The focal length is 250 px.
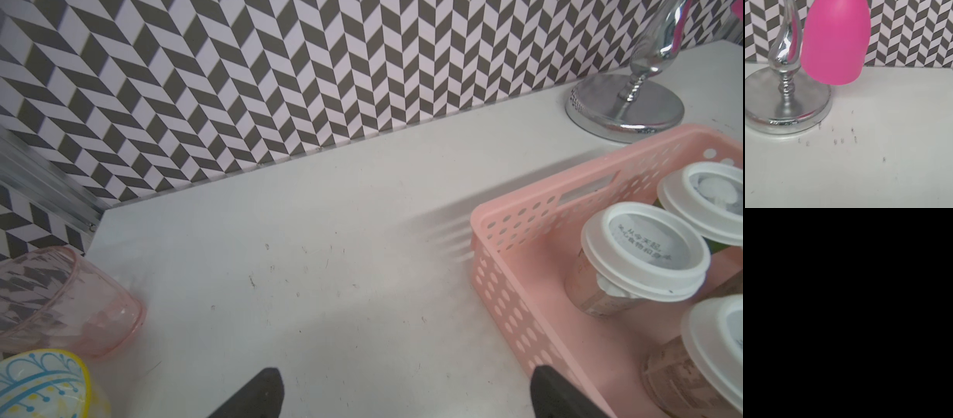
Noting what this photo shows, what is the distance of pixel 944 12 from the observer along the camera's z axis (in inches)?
20.99

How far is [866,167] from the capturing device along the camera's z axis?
0.369 m

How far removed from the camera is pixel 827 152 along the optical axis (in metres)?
0.381

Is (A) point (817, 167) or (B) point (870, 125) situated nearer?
(A) point (817, 167)

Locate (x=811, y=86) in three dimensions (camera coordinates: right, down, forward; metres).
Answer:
(-0.062, -0.030, 0.452)

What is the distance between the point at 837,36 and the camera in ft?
0.904

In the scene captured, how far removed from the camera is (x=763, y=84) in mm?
434

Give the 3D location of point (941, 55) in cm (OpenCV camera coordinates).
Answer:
(23.1, -11.3, 59.9)

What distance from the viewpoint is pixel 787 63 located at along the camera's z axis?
0.380m

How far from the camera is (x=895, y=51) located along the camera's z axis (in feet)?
1.883

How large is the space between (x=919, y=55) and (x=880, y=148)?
0.286 meters

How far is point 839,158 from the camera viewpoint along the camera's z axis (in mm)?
375

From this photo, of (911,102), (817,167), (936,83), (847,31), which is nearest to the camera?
(847,31)

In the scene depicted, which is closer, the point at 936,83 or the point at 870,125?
the point at 870,125

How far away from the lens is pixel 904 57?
58.7 cm

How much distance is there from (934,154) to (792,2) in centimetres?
29.9

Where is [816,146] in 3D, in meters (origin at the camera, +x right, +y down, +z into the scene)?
(-0.044, 0.058, 0.386)

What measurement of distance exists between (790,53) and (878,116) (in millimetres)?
180

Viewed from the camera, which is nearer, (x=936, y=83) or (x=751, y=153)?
(x=751, y=153)

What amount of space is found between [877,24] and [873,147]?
256mm

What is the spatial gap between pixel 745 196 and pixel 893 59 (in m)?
0.404

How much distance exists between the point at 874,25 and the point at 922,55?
0.149 meters

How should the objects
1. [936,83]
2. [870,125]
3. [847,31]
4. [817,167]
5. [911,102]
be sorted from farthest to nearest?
1. [936,83]
2. [911,102]
3. [870,125]
4. [817,167]
5. [847,31]
